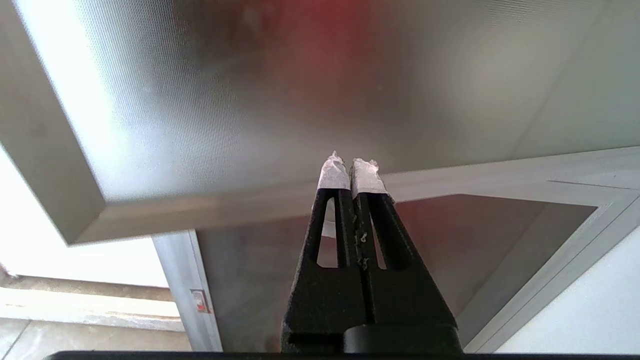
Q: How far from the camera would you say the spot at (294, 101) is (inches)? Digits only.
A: 11.9
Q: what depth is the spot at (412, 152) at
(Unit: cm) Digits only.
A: 34.0
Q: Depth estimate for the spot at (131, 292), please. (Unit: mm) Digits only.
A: 975
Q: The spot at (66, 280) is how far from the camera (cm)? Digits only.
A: 97.3
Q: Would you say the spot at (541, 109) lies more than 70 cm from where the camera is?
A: No
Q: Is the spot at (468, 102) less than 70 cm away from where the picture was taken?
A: Yes
